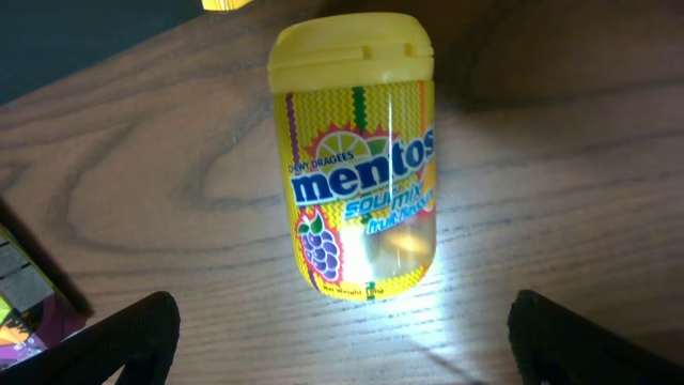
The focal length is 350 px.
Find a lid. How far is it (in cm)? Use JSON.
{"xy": [355, 49], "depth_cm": 9.9}
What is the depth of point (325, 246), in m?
0.116
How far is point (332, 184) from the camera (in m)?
0.109
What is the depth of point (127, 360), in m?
0.075
